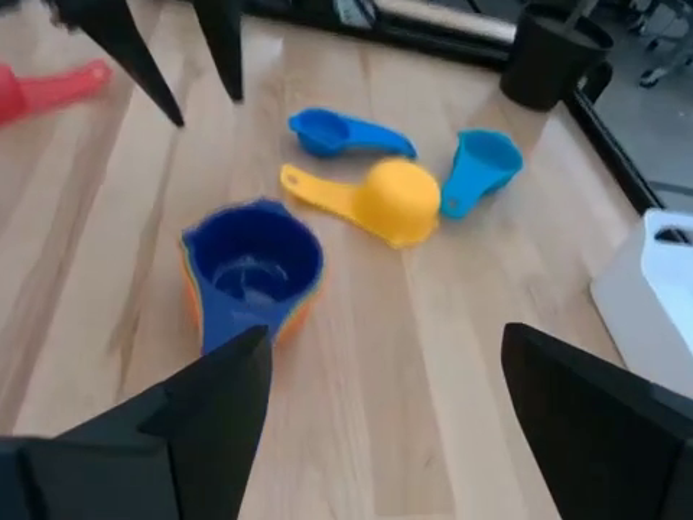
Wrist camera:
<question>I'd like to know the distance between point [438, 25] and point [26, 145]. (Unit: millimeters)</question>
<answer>Approximately 539 mm</answer>
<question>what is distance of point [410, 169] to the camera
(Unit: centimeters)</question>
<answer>Approximately 38.7 cm</answer>
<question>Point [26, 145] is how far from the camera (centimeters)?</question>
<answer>Approximately 35.0 cm</answer>
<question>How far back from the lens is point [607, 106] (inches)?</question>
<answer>Approximately 114.9 in</answer>
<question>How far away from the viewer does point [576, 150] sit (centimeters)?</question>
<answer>Approximately 57.1 cm</answer>
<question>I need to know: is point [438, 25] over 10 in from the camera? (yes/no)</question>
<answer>Yes</answer>
